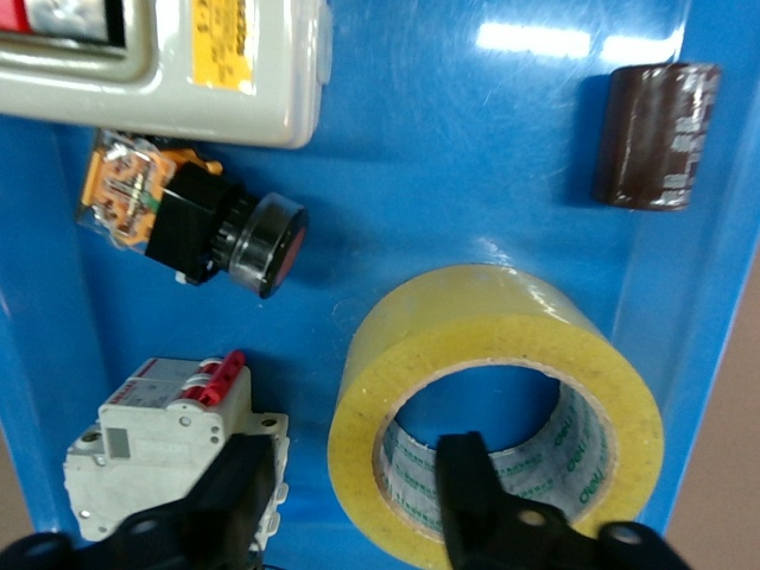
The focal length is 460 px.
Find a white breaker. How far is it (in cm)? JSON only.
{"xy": [166, 441], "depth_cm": 16.8}
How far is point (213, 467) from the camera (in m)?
0.126
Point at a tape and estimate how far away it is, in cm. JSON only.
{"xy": [499, 344], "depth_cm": 13.9}
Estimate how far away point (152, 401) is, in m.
0.168
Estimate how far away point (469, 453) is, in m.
0.136
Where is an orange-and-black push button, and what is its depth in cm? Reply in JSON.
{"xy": [190, 220], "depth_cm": 14.6}
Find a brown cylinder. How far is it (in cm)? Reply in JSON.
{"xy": [657, 137], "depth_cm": 13.8}
